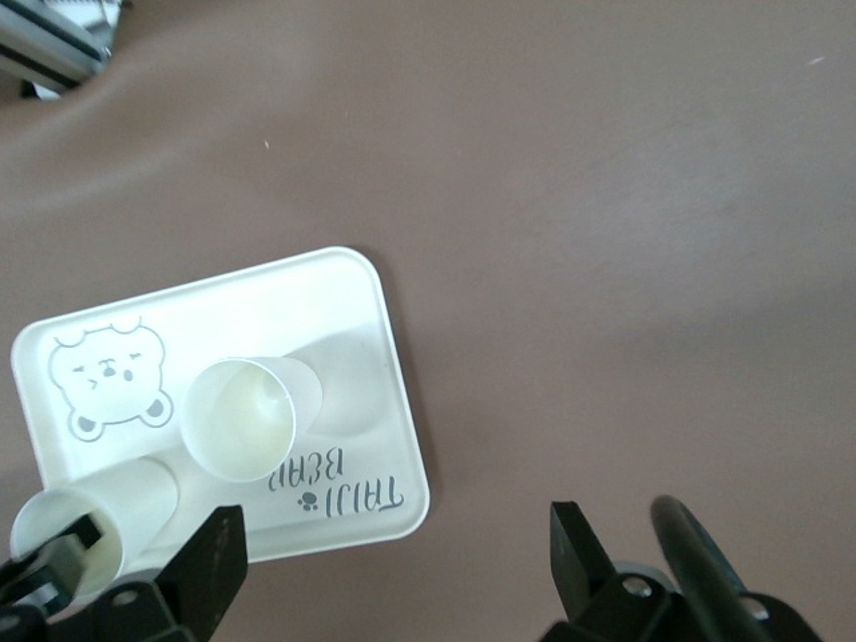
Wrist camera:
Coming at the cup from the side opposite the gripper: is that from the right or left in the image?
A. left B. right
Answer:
A
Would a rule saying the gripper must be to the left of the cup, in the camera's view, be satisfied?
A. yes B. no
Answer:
B
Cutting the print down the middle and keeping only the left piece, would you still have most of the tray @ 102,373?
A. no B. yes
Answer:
B
